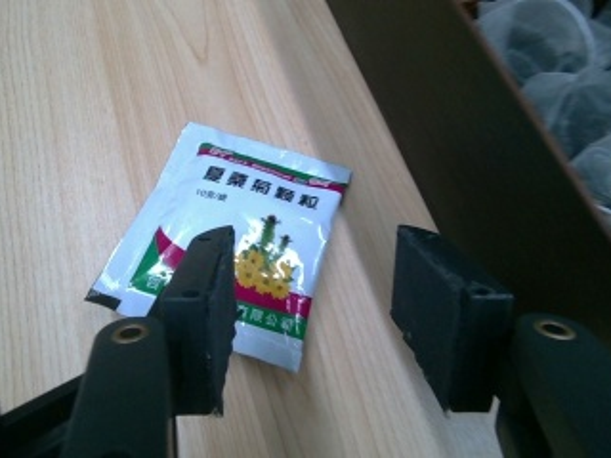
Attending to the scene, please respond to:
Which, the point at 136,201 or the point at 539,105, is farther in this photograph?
the point at 136,201

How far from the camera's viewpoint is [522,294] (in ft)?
0.413

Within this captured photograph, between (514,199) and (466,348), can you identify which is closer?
(466,348)

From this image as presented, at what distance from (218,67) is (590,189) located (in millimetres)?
147

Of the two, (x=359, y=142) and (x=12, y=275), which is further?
(x=359, y=142)

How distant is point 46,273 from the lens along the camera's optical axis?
138 mm

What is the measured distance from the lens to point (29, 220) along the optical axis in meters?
0.145

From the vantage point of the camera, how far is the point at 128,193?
0.154 metres

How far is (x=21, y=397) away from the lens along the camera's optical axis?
122 mm

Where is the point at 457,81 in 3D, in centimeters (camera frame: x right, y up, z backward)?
(4.6, 4.5, -12.8)

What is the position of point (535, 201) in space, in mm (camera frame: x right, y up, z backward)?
(59, 7, -111)

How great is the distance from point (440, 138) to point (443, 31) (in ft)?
0.111

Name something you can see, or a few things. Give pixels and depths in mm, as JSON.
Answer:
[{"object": "white sachet", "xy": [214, 210], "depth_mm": 149}]

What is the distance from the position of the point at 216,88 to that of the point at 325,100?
0.048m

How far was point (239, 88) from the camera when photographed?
18.0 centimetres

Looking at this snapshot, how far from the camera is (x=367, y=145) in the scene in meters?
0.174

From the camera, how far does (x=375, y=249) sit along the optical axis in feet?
0.508

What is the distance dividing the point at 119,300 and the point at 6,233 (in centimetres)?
5.1
